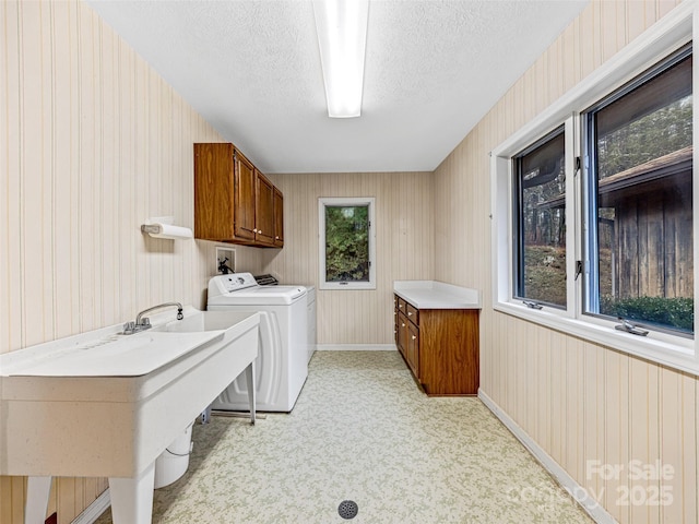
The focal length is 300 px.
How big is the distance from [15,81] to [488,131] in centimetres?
278

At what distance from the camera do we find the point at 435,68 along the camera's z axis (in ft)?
6.09

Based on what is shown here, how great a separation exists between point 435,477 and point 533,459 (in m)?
0.66

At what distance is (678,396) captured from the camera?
3.40 ft

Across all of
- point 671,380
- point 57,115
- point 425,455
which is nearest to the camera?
point 671,380

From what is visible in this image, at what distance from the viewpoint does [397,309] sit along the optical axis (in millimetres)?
3914

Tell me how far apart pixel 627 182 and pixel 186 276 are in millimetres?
2726

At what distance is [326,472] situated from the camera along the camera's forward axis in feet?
5.64

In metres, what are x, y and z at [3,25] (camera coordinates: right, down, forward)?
(-1.26, -0.86, 1.08)

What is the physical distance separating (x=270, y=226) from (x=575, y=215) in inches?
112

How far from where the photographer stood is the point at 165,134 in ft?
6.53

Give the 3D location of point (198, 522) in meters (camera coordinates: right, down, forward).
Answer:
(-0.71, 1.23, 1.40)

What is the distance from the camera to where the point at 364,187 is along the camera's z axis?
13.5 feet

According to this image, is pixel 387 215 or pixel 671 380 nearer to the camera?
pixel 671 380

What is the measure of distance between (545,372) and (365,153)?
2.66 m

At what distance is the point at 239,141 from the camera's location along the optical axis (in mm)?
3016

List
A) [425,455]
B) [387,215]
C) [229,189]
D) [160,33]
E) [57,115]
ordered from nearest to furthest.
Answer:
[57,115] → [160,33] → [425,455] → [229,189] → [387,215]

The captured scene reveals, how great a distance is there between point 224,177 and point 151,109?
2.14ft

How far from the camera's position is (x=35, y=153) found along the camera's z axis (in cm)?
117

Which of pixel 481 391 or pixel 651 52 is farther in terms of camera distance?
pixel 481 391

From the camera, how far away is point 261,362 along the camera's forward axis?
242 cm

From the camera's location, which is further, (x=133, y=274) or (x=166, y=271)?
(x=166, y=271)

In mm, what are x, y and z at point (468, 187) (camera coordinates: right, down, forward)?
(1162, -734, 2898)
